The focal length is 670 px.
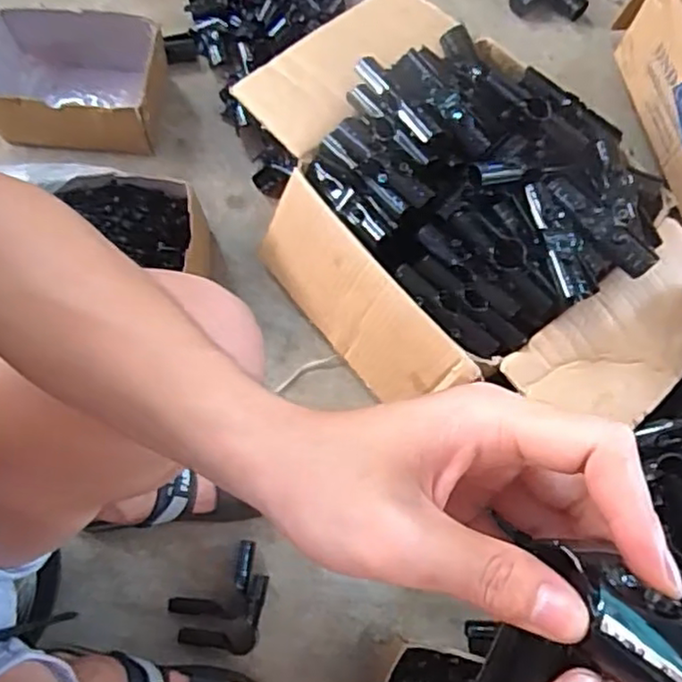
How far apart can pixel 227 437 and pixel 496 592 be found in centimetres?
10.6

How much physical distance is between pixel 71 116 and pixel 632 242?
2.174 ft

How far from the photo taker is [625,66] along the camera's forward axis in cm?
93.2

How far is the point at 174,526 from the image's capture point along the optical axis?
74.3cm

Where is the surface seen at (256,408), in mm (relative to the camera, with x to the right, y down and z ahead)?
(-31, 25, 248)

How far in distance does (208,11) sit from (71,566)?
76.5 centimetres

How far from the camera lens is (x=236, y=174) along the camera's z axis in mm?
895

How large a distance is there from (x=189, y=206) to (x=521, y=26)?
577 millimetres

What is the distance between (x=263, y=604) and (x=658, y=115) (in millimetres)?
776

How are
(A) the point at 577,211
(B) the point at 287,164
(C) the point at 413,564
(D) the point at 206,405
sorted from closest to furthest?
1. (C) the point at 413,564
2. (D) the point at 206,405
3. (A) the point at 577,211
4. (B) the point at 287,164

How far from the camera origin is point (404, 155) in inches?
27.69

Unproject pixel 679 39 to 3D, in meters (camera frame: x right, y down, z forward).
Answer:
(0.401, -0.356, 0.798)

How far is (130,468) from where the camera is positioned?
0.376m

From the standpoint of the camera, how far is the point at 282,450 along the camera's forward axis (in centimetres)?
23.5

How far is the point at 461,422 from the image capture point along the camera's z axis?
220mm

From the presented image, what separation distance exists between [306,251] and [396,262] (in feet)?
0.389

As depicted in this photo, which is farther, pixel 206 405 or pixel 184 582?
pixel 184 582

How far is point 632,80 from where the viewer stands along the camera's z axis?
92.5 centimetres

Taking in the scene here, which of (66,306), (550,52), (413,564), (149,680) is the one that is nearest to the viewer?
(413,564)

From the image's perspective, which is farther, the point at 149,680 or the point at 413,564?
the point at 149,680

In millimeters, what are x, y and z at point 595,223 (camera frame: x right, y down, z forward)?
(262, -120, 689)

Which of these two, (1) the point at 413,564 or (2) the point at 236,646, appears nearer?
(1) the point at 413,564

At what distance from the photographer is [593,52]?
0.984 m
